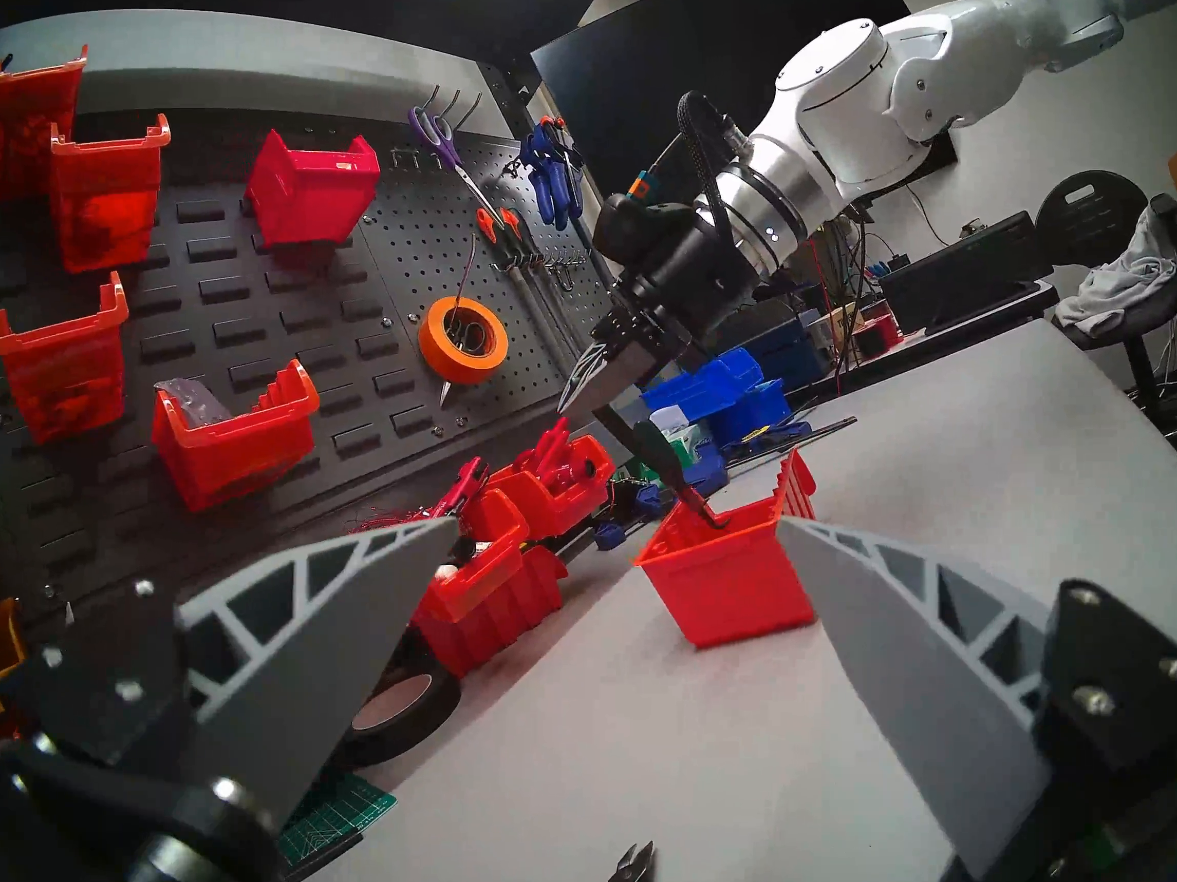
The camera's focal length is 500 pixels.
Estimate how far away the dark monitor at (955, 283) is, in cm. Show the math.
Actual size ≈ 30.2 cm
Opposite edges: (893, 313), (1038, 246)
Apparent size = √((1038 - 893)² + (313 - 246)²) = 160 px
Distance = focal length · actual size / apparent size = 500 · 30.2 / 160 = 94.4 cm
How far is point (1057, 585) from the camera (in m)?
0.208
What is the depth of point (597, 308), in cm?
94.8
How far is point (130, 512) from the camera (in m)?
0.354
